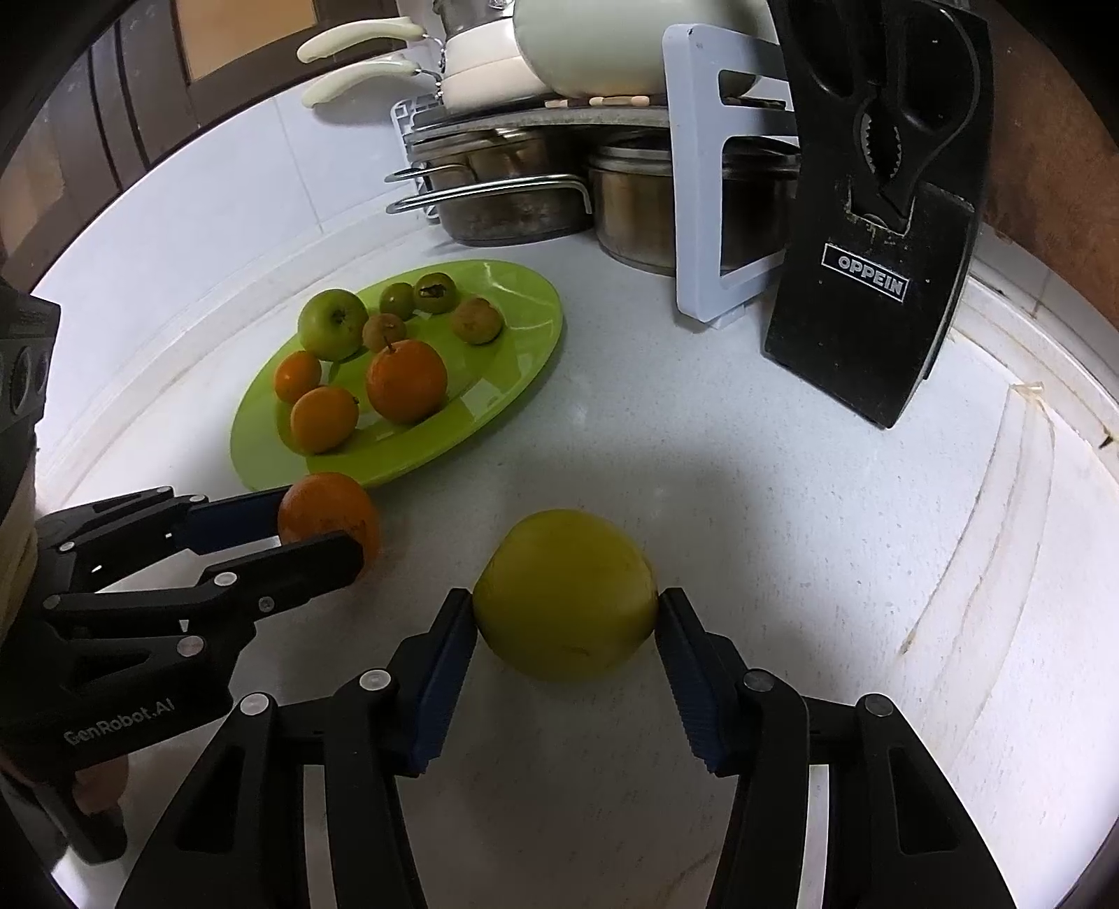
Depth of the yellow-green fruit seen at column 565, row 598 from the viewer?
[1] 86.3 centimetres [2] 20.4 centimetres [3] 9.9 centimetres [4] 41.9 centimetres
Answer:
[3] 9.9 centimetres
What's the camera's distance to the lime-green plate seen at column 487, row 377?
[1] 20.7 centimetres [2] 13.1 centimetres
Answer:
[1] 20.7 centimetres
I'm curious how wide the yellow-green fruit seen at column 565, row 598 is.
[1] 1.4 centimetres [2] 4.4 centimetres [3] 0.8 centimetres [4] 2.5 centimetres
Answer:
[2] 4.4 centimetres
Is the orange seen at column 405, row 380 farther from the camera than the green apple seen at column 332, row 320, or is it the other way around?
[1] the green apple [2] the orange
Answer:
[1] the green apple
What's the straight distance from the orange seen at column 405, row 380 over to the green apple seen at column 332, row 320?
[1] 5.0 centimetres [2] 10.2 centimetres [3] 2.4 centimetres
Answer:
[2] 10.2 centimetres
